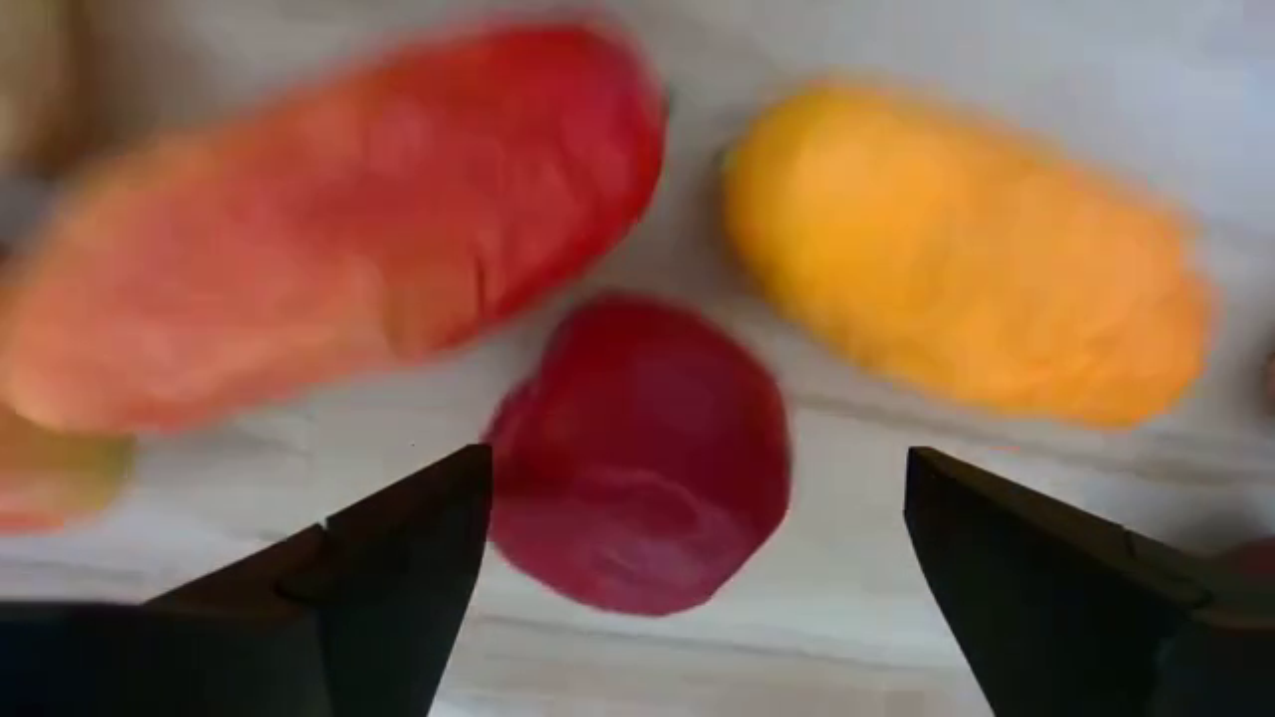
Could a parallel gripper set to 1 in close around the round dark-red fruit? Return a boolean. false
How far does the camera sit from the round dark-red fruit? approx. 4.4 in
